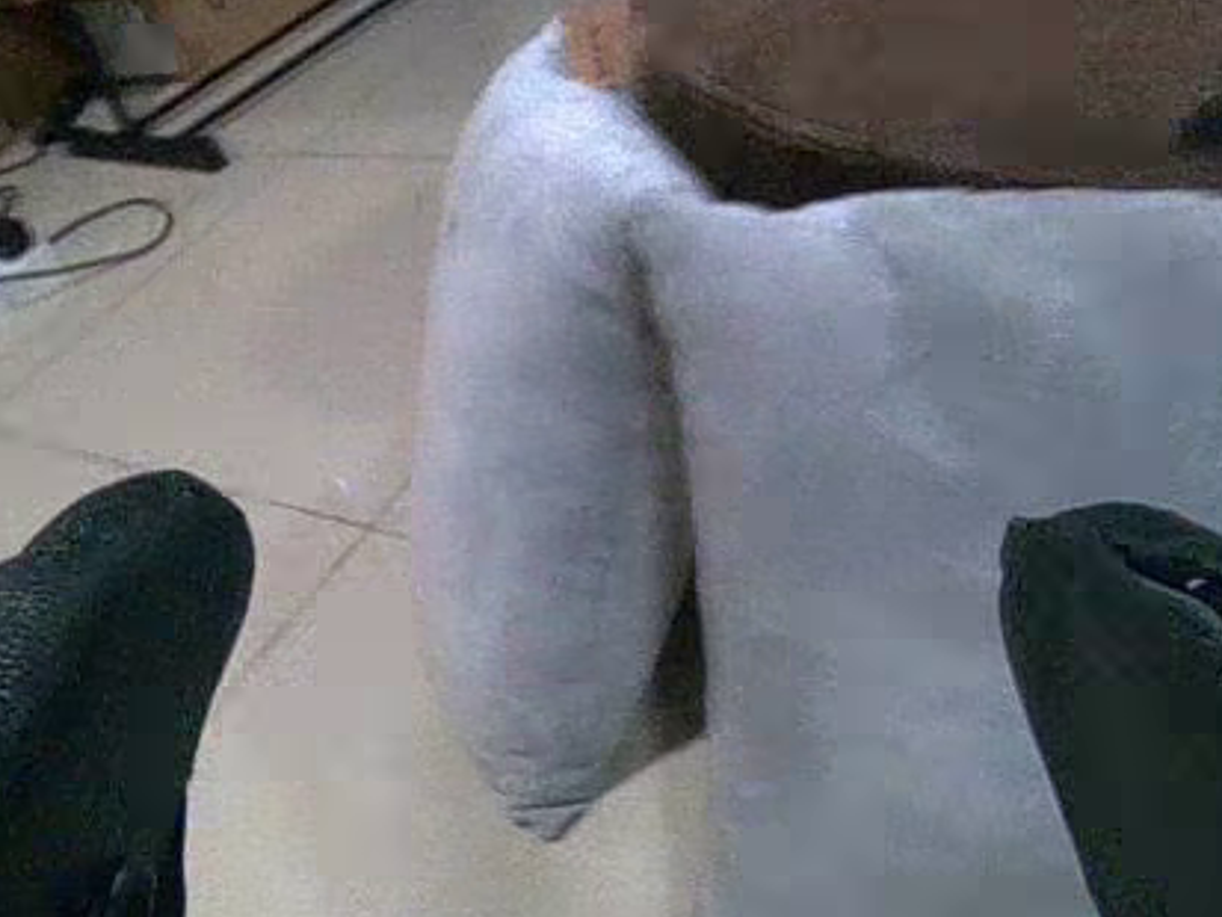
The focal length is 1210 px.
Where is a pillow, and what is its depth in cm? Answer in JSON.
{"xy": [548, 480], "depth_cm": 59.0}
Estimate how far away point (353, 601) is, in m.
0.889
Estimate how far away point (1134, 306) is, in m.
0.356
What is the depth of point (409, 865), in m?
0.713
